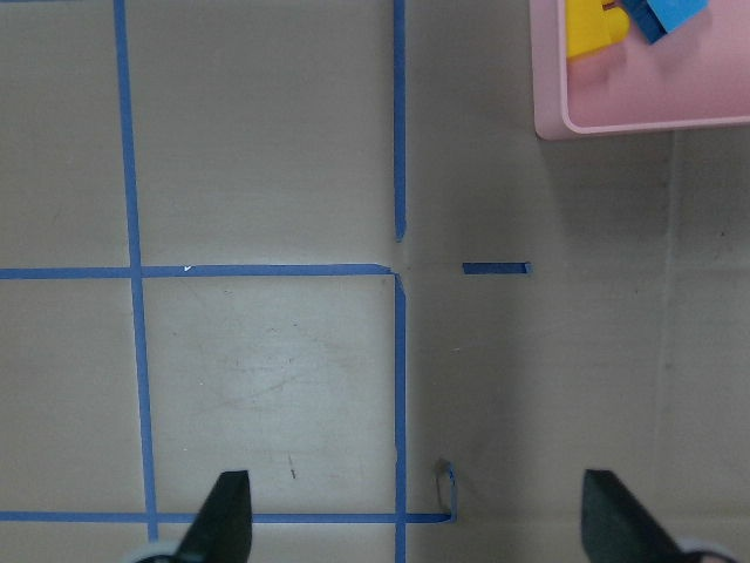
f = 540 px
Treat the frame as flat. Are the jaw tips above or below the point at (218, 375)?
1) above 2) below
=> 2) below
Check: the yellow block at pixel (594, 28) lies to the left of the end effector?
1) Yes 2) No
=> 2) No
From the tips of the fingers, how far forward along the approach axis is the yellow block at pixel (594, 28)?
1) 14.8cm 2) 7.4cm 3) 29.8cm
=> 3) 29.8cm
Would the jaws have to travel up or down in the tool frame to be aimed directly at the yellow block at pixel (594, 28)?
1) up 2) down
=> 1) up
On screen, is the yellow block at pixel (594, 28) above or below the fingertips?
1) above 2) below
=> 1) above
